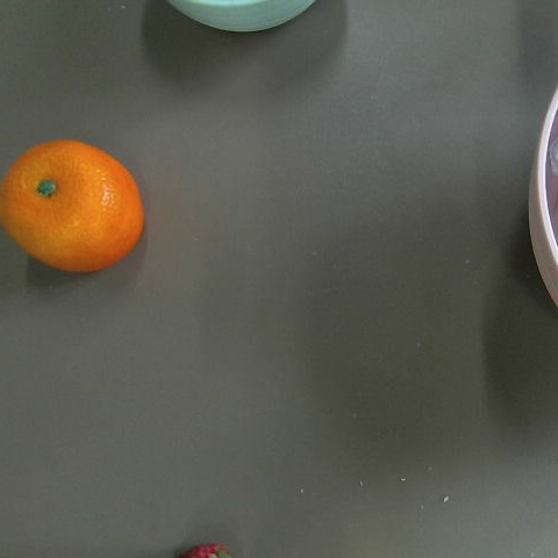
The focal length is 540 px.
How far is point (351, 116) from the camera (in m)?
0.337
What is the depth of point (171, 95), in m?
0.347
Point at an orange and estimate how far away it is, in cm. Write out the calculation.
Location: (69, 204)
Edge pixels: (44, 262), (100, 150)
Size in the image = sqrt((100 - 44)**2 + (262 - 150)**2) = 125 px
Actual size ~ 6.8 cm
Distance = focal length * actual size / size in the image = 540 * 6.8 / 125 = 29.4 cm
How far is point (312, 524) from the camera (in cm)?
29.4
